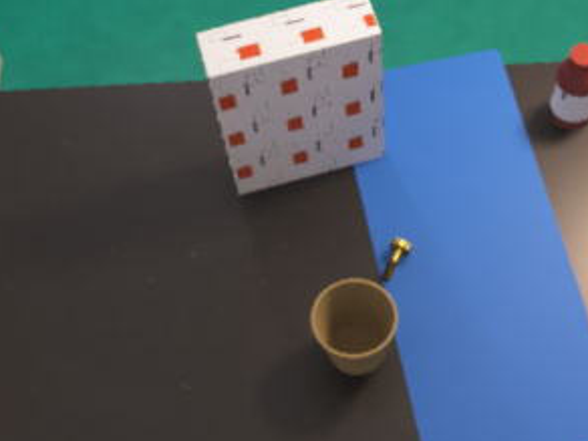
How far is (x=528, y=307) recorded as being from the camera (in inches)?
44.53

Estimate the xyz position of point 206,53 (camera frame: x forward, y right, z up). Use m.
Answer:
(1.066, -0.085, 0.163)

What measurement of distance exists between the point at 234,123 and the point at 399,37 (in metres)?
1.410

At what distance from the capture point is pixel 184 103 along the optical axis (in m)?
1.309

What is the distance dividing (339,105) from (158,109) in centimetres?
27.0

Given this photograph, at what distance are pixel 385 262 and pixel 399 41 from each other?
136.8cm

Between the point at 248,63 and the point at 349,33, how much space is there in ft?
0.339

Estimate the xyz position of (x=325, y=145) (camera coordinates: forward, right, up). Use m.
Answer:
(1.197, 0.035, 0.082)

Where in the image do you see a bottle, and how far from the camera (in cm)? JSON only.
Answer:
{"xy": [576, 87], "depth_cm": 117.7}

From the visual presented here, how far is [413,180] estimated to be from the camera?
122.5 cm

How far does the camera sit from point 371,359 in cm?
106.1

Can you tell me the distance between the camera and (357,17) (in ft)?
3.517

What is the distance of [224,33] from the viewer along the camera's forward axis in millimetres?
1077

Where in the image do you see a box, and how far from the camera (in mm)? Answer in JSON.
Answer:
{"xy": [299, 91], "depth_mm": 1104}

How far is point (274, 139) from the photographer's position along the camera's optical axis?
1163 mm

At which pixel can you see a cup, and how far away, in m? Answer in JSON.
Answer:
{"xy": [355, 325], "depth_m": 1.135}

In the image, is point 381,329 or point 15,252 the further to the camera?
point 15,252

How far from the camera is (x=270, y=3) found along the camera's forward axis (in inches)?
100.33

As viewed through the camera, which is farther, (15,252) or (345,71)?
(15,252)
